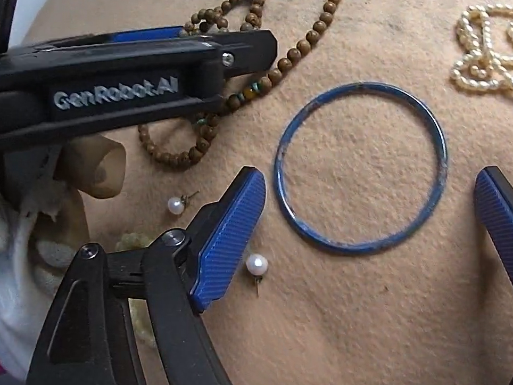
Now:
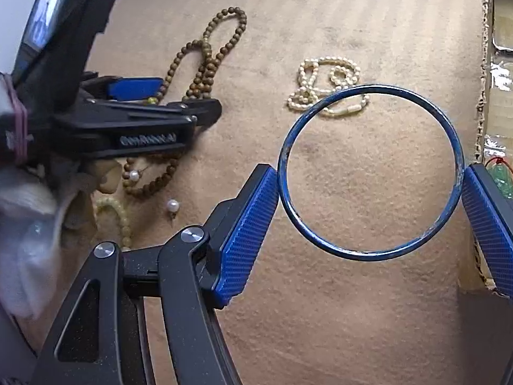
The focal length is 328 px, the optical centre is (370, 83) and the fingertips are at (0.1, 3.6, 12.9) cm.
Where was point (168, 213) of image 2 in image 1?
[249, 274]
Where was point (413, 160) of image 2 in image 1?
out of view
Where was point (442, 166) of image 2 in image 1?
out of view
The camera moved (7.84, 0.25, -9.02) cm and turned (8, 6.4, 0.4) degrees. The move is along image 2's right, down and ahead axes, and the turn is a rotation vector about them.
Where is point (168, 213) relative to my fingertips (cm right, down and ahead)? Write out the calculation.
Same point in image 1: (249, 274)
Lens distortion: large, but it has little effect on this depth
Corrected for the turn = (249, 274) rotated by (-8, -6.4, -0.4) degrees = (192, 355)
Disparity in y = 355 - 213 = 142 px
Pixels from centre = 355 - 83 = 272 px
Depth = (focal length * move down - pixels from centre * move ahead) / disparity = (328 * 0.25 - 272 * (-9.02)) / 142 = (82 - (-2453.44)) / 142 = 2535.44 / 142 = 17.9 cm
Right of the camera ≈ -13.7 cm
Down from the camera ≈ 8.8 cm
Offset = (right, down, depth) - fingertips = (-13.7, 8.8, 17.9) - (0.1, 3.6, 12.9) = (-13.8, 5.2, 5.0) cm
Between the fingers? no
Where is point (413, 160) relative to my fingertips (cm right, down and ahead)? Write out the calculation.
Same point in image 1: out of view, so can't triangulate
Depth ≈ 19.7 cm
Right of the camera ≈ 2.7 cm
Down from the camera ≈ 4.8 cm
Offset = (right, down, depth) - fingertips = (2.7, 4.8, 19.7) - (0.1, 3.6, 12.9) = (2.6, 1.2, 6.8) cm
Between the fingers? no
